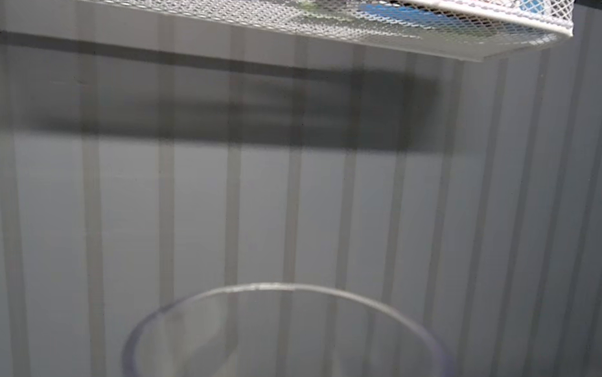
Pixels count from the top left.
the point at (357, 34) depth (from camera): 0.343 meters
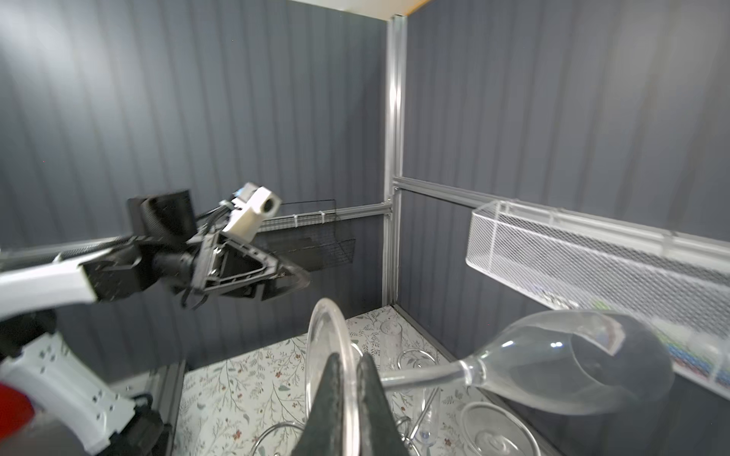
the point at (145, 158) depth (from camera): 0.624 meters
